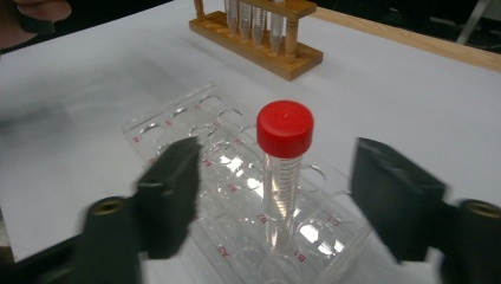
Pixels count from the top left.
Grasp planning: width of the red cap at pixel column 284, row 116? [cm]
1.9 cm
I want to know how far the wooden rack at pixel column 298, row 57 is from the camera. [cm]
34.3 cm
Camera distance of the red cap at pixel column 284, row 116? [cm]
9.4 cm
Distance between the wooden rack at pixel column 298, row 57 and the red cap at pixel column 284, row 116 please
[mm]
275 mm
